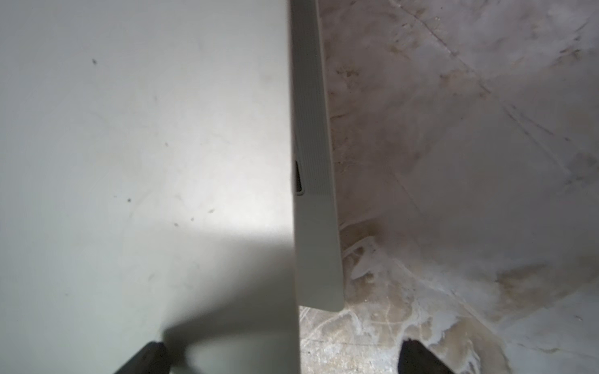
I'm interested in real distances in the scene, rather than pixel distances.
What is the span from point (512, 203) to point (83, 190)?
0.217 meters

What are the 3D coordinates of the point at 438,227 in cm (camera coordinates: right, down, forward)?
(8.8, 2.4, 17.8)

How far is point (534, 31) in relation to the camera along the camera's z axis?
0.571ft

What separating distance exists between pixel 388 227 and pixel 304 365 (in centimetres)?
11.1

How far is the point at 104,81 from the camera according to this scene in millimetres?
80

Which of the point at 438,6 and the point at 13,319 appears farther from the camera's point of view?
the point at 438,6

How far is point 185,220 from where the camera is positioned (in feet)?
0.260

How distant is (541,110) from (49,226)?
25.7 cm

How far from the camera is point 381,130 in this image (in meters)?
0.194

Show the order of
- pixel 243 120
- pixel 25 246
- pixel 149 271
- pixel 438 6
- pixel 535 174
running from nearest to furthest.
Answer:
1. pixel 243 120
2. pixel 149 271
3. pixel 25 246
4. pixel 535 174
5. pixel 438 6

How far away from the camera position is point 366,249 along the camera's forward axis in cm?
18.9

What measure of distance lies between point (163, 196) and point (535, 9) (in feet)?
0.749

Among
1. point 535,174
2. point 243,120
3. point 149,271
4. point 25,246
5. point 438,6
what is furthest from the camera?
point 438,6

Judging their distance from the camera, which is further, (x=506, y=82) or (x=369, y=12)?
(x=369, y=12)

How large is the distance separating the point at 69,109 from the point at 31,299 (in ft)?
0.315

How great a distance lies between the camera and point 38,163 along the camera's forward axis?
3.94 inches

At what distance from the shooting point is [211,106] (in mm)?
69

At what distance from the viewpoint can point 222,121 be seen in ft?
0.224

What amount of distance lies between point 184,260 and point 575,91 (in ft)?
0.724

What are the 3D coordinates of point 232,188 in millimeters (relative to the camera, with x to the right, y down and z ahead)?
(-18, 0, 72)

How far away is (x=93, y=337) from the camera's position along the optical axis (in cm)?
10.5

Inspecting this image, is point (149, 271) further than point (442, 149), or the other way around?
point (442, 149)

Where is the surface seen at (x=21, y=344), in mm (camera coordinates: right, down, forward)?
(-144, 76, 130)
